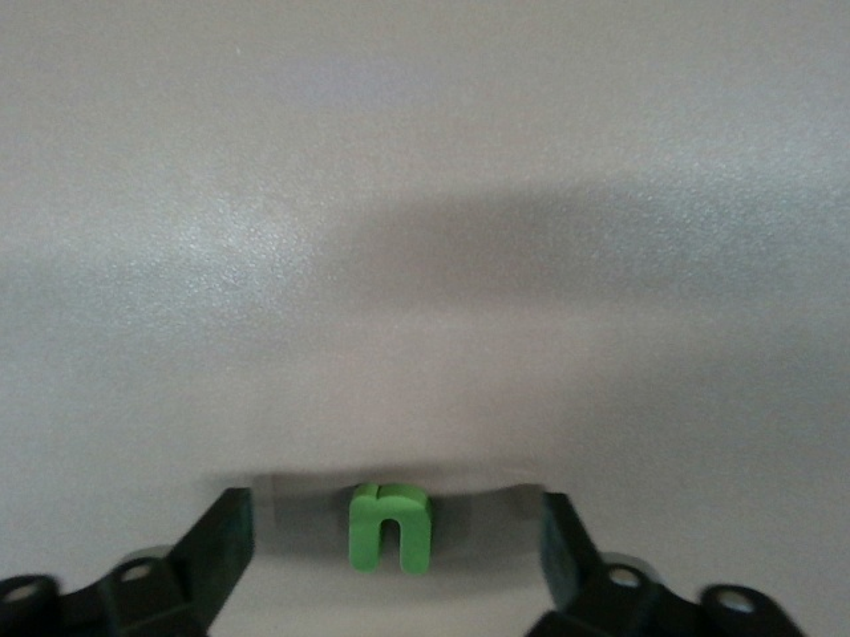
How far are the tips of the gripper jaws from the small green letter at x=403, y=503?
around 23 mm
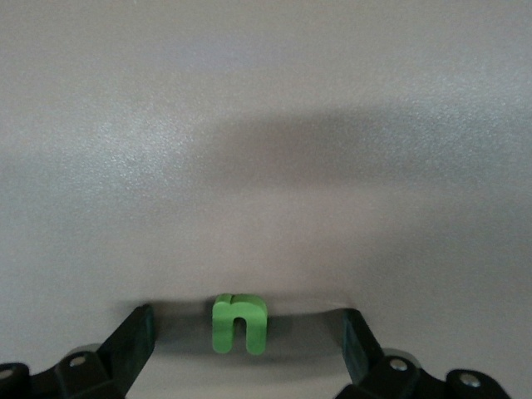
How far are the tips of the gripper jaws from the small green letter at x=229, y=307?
around 34 mm
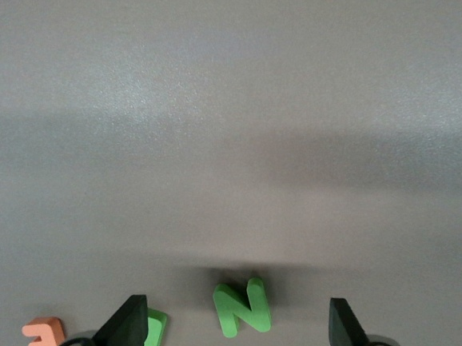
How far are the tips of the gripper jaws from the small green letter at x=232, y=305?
around 18 mm
